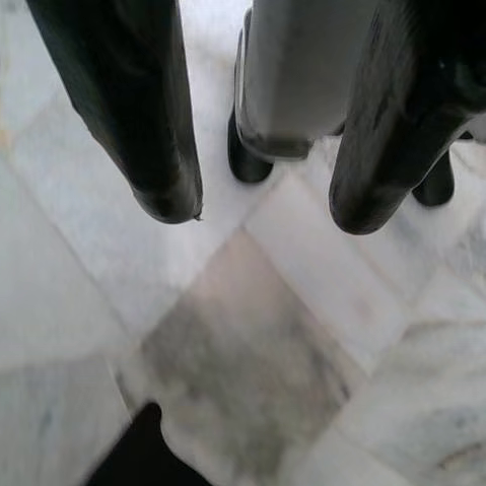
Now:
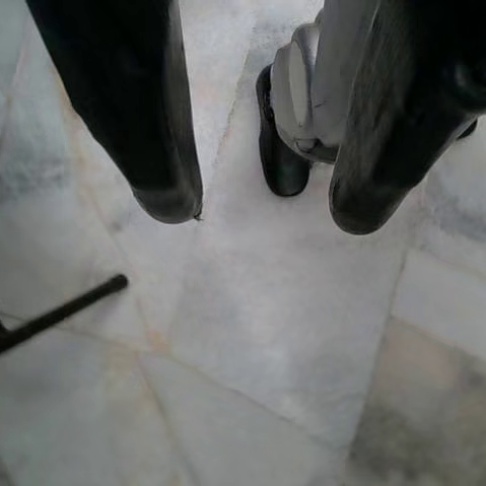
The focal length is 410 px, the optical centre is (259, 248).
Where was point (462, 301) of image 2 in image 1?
[317, 246]
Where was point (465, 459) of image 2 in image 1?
[253, 401]
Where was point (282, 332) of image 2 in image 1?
[129, 192]
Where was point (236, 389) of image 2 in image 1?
[59, 227]
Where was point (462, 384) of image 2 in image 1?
[282, 326]
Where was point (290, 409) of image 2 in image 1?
[103, 272]
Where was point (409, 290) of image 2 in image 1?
[271, 211]
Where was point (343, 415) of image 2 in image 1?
[152, 302]
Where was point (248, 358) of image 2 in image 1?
[84, 202]
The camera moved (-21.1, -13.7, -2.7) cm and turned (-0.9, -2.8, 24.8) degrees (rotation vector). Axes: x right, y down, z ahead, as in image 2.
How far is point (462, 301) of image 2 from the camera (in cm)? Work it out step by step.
Same point in image 1: (317, 246)
Lens distortion: small
With the camera's turn undone = (317, 246) rotated by (0.9, 2.8, -24.8) degrees = (329, 211)
Parallax in x = 329 − 462 = -133 px
Pixels from centre = 329 − 259 = 70 px
Depth = (focal length × move right − pixels from centre × move ahead) / parallax = (410 × (-21.1) − 70 × (-2.7)) / (-133) = (-8651 − (-189)) / (-133) = -8462 / (-133) = 63.6 cm
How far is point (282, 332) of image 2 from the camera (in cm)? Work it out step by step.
Same point in image 1: (129, 192)
Lens distortion: small
With the camera's turn undone = (129, 192) rotated by (0.9, 2.8, -24.8) degrees = (137, 241)
Parallax in x = 137 − 282 = -145 px
Pixels from centre = 137 − 259 = -122 px
Depth = (focal length × move right − pixels from centre × move ahead) / parallax = (410 × (-21.1) − (-122) × (-2.7)) / (-145) = (-8651 − 329.4) / (-145) = -8980.4 / (-145) = 61.9 cm
